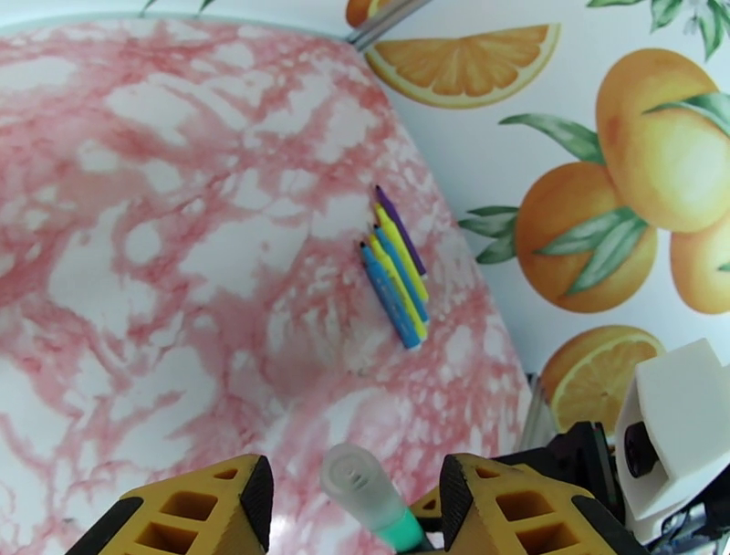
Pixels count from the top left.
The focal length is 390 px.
the blue pen near <383, 287> sideways distance from gripper:
right: 1.0 inches
hand lateral shift for the purple pen near <383, 199>:
right: 1.2 inches
jaw tips to the purple pen near <383, 199> forward along the tool axis:
14.8 inches
